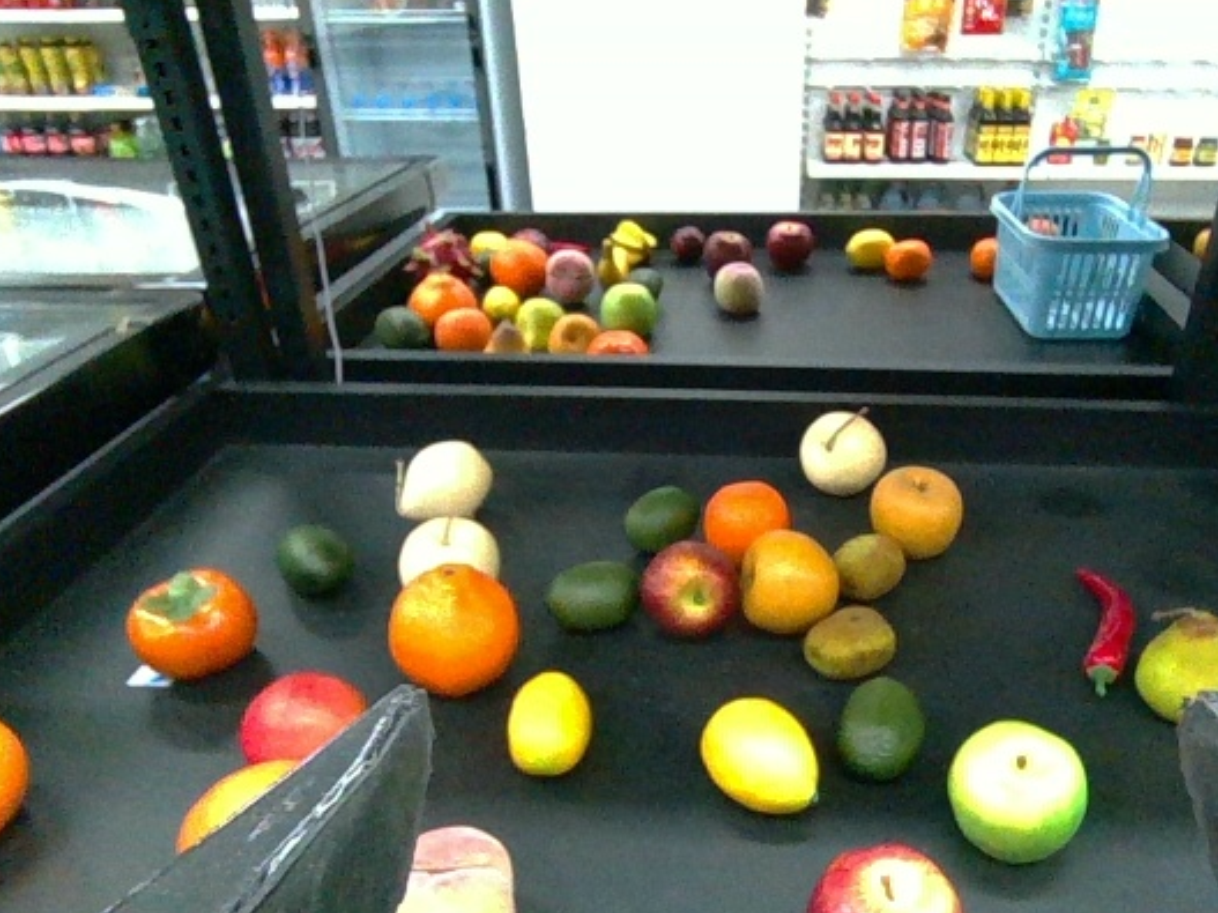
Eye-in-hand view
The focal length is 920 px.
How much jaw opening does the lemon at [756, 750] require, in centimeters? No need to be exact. 7cm.
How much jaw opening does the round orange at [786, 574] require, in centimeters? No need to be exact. 8cm.
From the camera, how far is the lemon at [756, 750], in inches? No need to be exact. 24in.
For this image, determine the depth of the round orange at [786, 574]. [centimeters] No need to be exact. 74cm.
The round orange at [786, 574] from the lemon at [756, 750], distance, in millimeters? 176mm.
